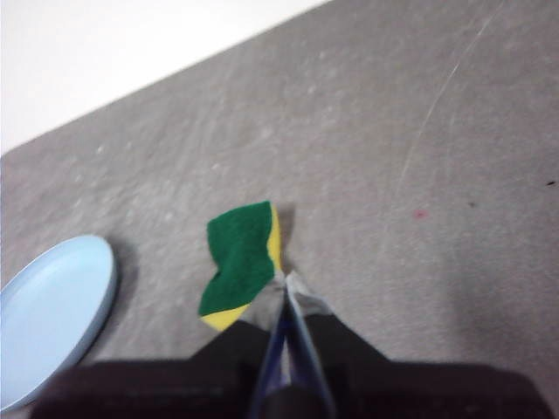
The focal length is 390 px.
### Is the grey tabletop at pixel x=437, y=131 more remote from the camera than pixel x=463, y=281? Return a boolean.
true

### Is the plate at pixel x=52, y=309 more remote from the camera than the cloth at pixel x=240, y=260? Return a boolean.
true

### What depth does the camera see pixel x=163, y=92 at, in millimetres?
In camera coordinates, pixel x=163, y=92 has a depth of 744mm.

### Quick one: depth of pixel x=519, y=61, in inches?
Pixel x=519, y=61 lies at roughly 14.6in from the camera.

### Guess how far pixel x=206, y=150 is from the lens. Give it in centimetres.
Pixel x=206, y=150 lies at roughly 52.7cm from the camera.

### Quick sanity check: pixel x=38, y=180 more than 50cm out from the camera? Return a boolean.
true

